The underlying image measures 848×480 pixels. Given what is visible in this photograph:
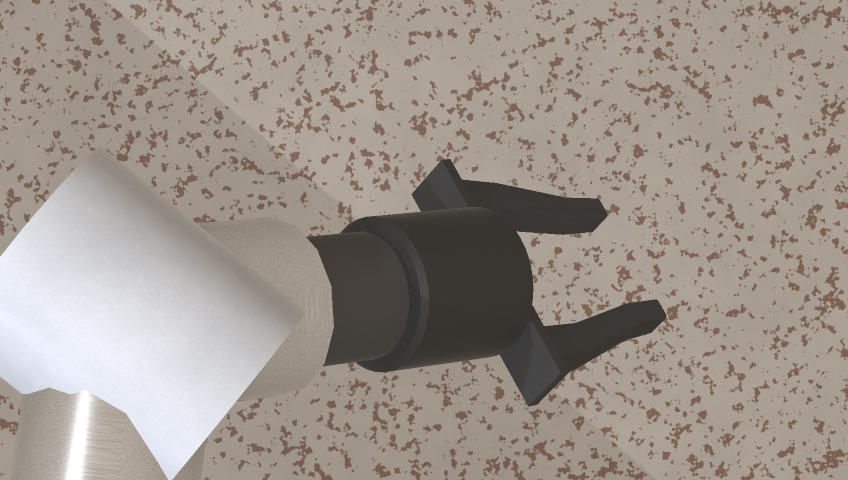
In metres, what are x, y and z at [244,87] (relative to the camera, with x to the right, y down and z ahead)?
(-0.134, -0.114, 2.118)

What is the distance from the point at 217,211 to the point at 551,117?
10.21 inches

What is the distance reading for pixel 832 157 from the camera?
2123 mm

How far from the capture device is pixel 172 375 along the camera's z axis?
38.84 inches

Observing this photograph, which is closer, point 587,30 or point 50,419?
point 50,419

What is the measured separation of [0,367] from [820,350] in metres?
1.209

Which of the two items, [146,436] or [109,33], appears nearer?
[146,436]

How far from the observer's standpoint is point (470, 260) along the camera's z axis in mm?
1108

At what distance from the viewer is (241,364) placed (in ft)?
3.250

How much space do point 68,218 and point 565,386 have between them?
3.839 ft

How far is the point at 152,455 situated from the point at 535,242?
3.759 ft

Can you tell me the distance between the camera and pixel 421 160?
2.122 m

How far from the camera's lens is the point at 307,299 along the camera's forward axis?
1044 millimetres

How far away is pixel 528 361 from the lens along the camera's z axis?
1.137 metres

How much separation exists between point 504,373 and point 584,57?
24.4 centimetres

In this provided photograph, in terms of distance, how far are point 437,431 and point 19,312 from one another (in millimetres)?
1159

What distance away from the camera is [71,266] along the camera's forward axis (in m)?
0.985

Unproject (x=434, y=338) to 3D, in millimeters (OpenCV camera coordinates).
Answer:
(4, 38, 1098)

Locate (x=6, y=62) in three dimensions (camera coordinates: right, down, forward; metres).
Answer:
(-0.311, -0.132, 2.117)

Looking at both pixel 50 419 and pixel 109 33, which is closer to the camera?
pixel 50 419

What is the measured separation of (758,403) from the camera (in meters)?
2.132
